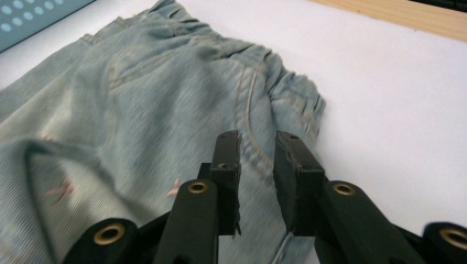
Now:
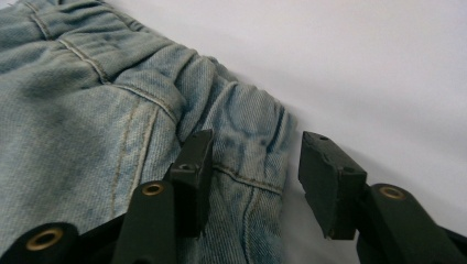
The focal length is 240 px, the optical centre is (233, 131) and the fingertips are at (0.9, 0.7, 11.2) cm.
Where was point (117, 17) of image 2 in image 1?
[211, 29]
